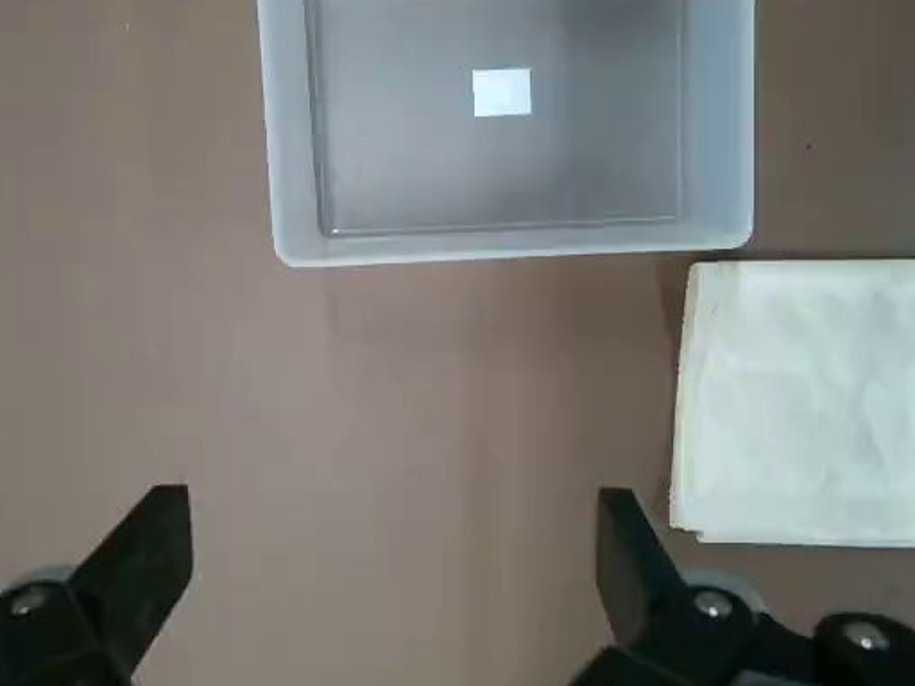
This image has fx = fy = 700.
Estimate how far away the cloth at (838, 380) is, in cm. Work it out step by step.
Actual size: about 24.0 cm
Opposite edges: (838, 262), (838, 543)
Size in the image = 543 - 262 = 281 px
Depth = focal length * actual size / size in the image = 700 * 24.0 / 281 = 59.8 cm
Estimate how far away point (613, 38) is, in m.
0.552
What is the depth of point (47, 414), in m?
0.598
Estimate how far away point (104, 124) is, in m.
0.569
